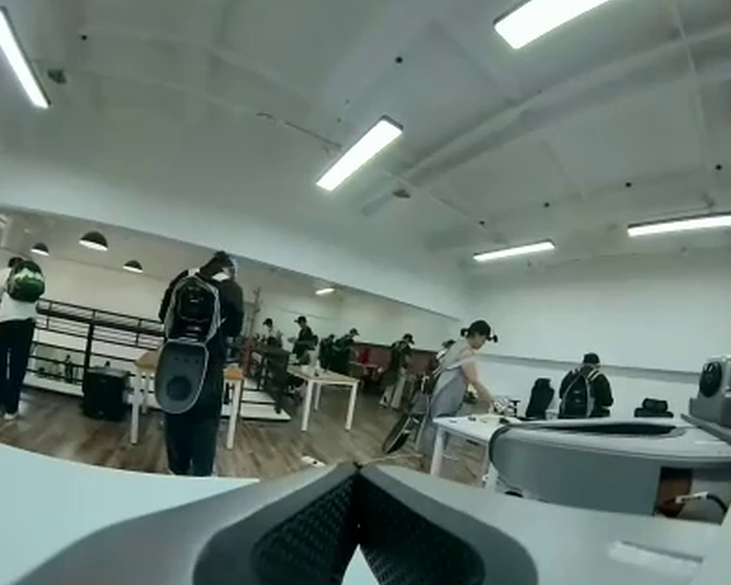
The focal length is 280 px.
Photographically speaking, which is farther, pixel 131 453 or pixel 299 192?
pixel 299 192

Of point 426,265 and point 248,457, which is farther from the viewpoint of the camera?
point 426,265

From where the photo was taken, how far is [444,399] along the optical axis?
2314mm

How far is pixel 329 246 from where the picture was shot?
4249 mm

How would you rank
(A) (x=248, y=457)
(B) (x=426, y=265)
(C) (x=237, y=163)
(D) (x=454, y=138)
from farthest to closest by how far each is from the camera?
(B) (x=426, y=265) → (C) (x=237, y=163) → (D) (x=454, y=138) → (A) (x=248, y=457)

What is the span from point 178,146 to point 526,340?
20.237 feet

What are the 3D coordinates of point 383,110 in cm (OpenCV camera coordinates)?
(19.0, -191.2, 273.2)

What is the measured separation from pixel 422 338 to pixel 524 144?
12.653 feet

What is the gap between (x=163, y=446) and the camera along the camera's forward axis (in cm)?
203.5

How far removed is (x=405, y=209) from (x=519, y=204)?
5.518 ft

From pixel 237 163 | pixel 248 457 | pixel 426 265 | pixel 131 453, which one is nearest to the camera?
pixel 131 453

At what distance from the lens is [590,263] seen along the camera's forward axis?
13.017ft

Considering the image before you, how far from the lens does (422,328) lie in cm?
555.7

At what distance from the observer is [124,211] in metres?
2.769

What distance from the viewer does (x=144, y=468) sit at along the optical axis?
5.250 feet

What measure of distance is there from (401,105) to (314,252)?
2.281m

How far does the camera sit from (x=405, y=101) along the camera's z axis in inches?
101.07

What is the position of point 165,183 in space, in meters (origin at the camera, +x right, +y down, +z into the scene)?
(-2.518, -1.454, 3.055)

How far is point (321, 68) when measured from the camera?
2.334 m

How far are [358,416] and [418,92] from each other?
465.9 centimetres

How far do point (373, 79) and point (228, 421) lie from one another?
4.116 metres

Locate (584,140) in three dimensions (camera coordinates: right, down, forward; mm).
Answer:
(2176, -1579, 2285)
